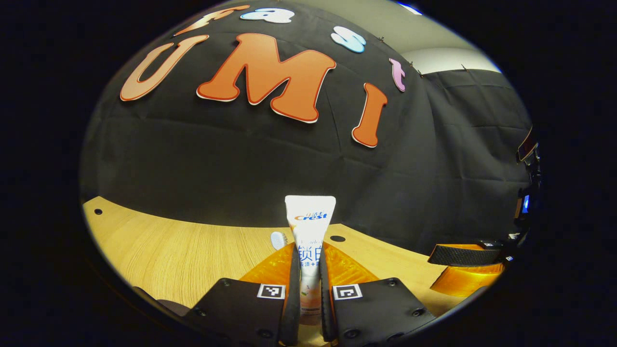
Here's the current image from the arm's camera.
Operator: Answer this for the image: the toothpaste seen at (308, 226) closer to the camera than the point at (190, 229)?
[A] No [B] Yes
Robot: B
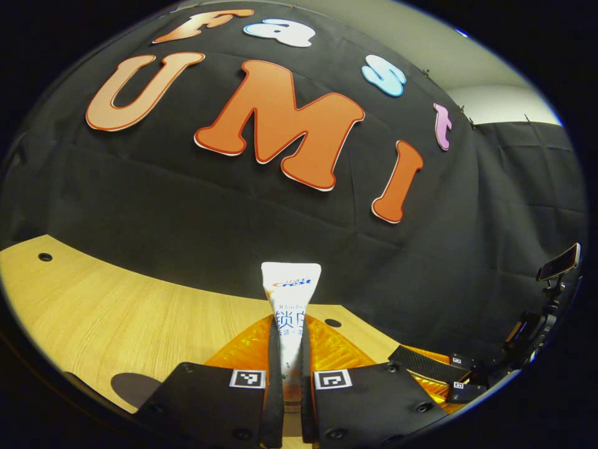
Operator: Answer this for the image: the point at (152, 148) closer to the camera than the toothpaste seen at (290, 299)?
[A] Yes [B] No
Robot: B
